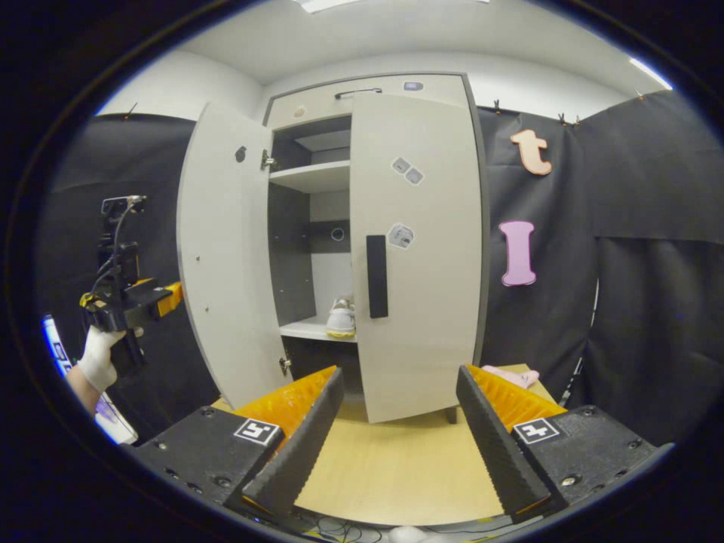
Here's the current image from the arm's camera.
- Is point [469, 317] less than 40 inches out from the lens?
- Yes
- Which is further off, the shoe cabinet @ [363, 99] or point [312, 347]? Reply in plain English.
- Point [312, 347] is further away.
- How far apart, point to point, are the shoe cabinet @ [363, 99] and point [312, 347]? Reply in plain English.
- 30.8 inches or so.
- Depth to point [504, 341], please. Reply in plain English.
- About 37.5 inches.
- how far is point [499, 438] from point [469, 317] in real life
Reply in plain English.
- That's roughly 17.2 inches.
